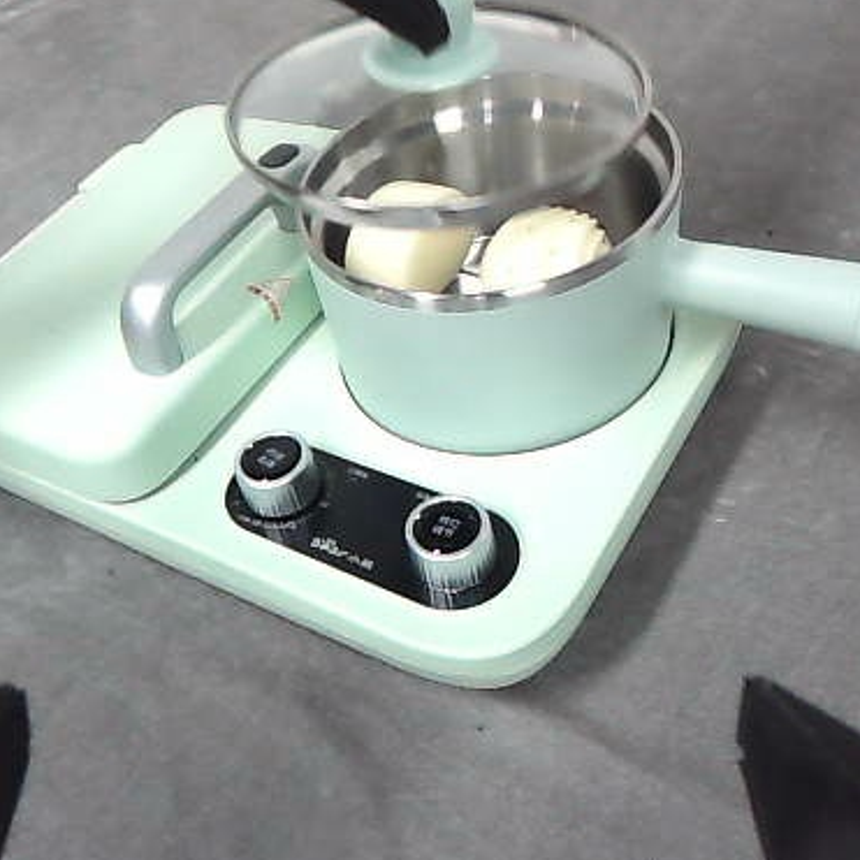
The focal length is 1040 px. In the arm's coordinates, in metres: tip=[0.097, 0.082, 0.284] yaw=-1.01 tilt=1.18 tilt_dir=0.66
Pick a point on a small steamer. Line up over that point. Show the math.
Small steamer: at (504, 339)
Where the gripper would land: below the image
Error right in the image: about 0.013 m
Error up in the image: about 0.247 m
Image right, in the arm's axes = (cos(yaw), sin(yaw)) = (cos(-1.01), sin(-1.01)) = (0.532, -0.847)
Image up, in the arm's axes = (-sin(yaw), cos(yaw)) = (0.847, 0.532)
Move = error right * image right + error up * image up = 0.013 * (0.532, -0.847) + 0.247 * (0.847, 0.532) = (0.216, 0.120) m
Goal = tip + move = (0.097, 0.082) + (0.216, 0.120) = (0.313, 0.202) m
Length of the move = sqrt(0.216^2 + 0.120^2) = 0.247 m
Lined up before moving (within 0.02 m)? 0.247 >= 0.02, so no
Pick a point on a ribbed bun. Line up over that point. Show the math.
Ribbed bun: at (548, 249)
Where the gripper would land: below the image
Error right in the image: about 0.036 m
Error up in the image: about 0.290 m
Image right, in the arm's axes = (cos(yaw), sin(yaw)) = (cos(-1.01), sin(-1.01)) = (0.532, -0.847)
Image up, in the arm's axes = (-sin(yaw), cos(yaw)) = (0.847, 0.532)
Move = error right * image right + error up * image up = 0.036 * (0.532, -0.847) + 0.290 * (0.847, 0.532) = (0.265, 0.124) m
Goal = tip + move = (0.097, 0.082) + (0.265, 0.124) = (0.362, 0.206) m
Length of the move = sqrt(0.265^2 + 0.124^2) = 0.293 m
Lined up before moving (within 0.02 m)? 0.293 >= 0.02, so no
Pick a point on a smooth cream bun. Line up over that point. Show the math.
Smooth cream bun: at (409, 237)
Where the gripper would land: below the image
Error right in the image: about -0.020 m
Error up in the image: about 0.312 m
Image right, in the arm's axes = (cos(yaw), sin(yaw)) = (cos(-1.01), sin(-1.01)) = (0.532, -0.847)
Image up, in the arm's axes = (-sin(yaw), cos(yaw)) = (0.847, 0.532)
Move = error right * image right + error up * image up = -0.020 * (0.532, -0.847) + 0.312 * (0.847, 0.532) = (0.254, 0.183) m
Goal = tip + move = (0.097, 0.082) + (0.254, 0.183) = (0.351, 0.265) m
Length of the move = sqrt(0.254^2 + 0.183^2) = 0.313 m
Lined up before moving (within 0.02 m)? 0.313 >= 0.02, so no
